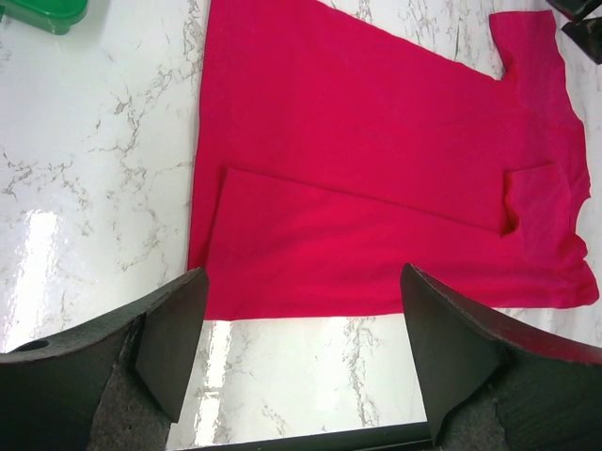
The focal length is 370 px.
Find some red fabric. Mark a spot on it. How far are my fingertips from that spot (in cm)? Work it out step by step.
Where the fingertips would meet: pixel (302, 273), depth ≈ 14.9 cm
Red fabric: pixel (391, 155), depth ≈ 42.6 cm
Forward = object depth - fingertip depth = 42.6 - 14.9 = 27.7 cm
Right of the fingertips ≈ 10.0 cm
Down from the fingertips ≈ -10.2 cm
Total distance = √(forward² + right² + down²) = √(27.7² + 10.0² + (-10.2)²) = 31.2 cm
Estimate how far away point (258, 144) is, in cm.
34.6
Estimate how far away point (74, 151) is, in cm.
27.6
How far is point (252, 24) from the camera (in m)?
0.34
